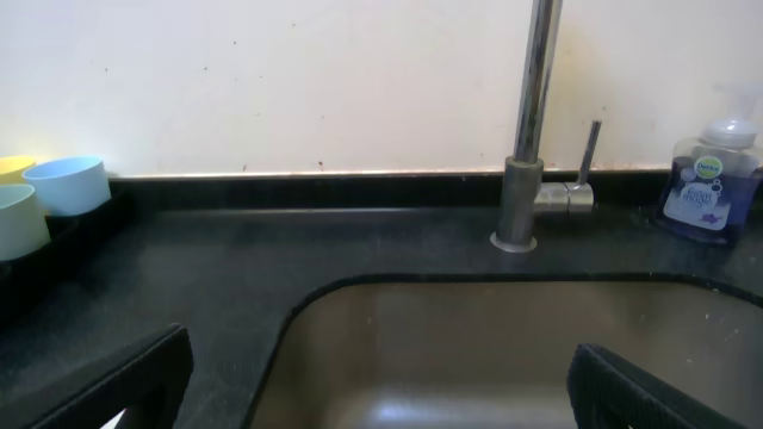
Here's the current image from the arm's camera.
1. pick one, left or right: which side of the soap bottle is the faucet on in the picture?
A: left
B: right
A
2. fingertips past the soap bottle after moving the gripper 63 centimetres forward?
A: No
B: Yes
B
